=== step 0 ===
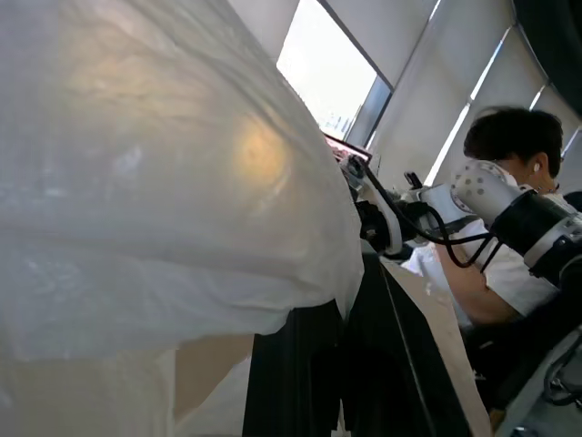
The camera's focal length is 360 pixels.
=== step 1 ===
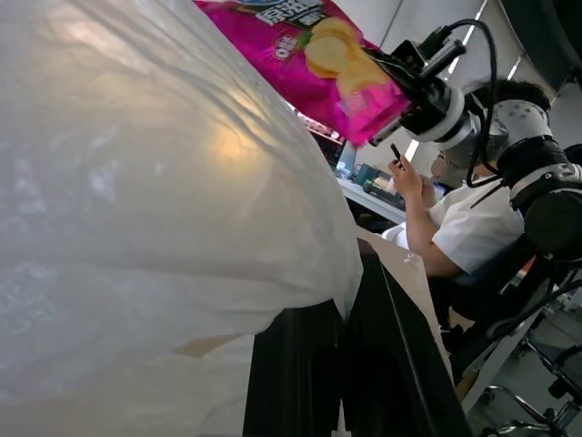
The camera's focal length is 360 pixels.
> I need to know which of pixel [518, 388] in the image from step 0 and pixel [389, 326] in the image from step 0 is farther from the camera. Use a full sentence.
Out of pixel [518, 388] in the image from step 0 and pixel [389, 326] in the image from step 0, the one further from the camera is pixel [518, 388] in the image from step 0.
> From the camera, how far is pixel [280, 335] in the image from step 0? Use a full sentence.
The camera is separated from pixel [280, 335] in the image from step 0 by 62 mm.
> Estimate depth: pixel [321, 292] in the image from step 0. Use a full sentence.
Pixel [321, 292] in the image from step 0 sits 66 mm from the camera.
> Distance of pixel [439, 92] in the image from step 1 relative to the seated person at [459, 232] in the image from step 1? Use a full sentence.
The Euclidean distance from the seated person at [459, 232] in the image from step 1 to pixel [439, 92] in the image from step 1 measures 694 mm.
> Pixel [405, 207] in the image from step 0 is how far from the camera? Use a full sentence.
Pixel [405, 207] in the image from step 0 lies at roughly 372 mm from the camera.
